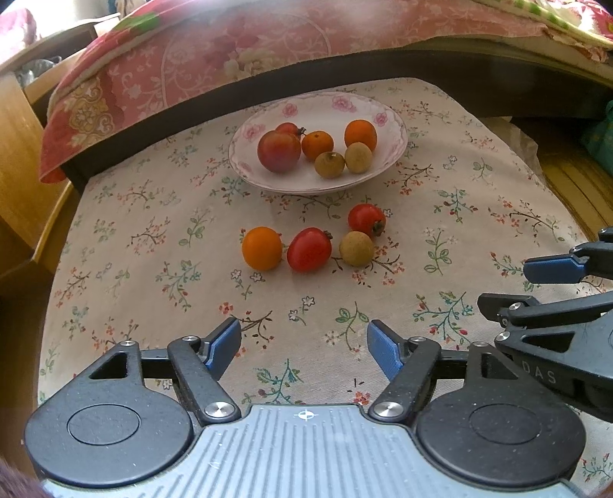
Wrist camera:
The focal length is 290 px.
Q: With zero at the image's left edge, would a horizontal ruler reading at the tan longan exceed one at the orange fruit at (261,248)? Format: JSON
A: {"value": "yes"}
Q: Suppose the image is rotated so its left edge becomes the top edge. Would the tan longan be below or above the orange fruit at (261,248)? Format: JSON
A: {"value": "below"}
